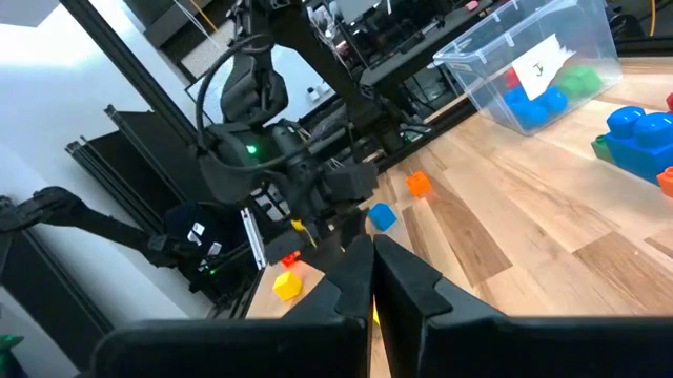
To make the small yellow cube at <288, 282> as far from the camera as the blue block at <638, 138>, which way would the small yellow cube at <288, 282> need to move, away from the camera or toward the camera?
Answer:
Toward the camera.
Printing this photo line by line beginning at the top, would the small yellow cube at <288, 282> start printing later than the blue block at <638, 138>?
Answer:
Yes.
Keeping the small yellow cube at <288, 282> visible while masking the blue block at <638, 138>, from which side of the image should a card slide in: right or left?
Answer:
Right.
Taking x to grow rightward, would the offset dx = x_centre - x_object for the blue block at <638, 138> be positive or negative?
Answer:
Negative.
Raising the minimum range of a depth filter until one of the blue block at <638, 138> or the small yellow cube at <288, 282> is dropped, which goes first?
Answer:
The blue block.
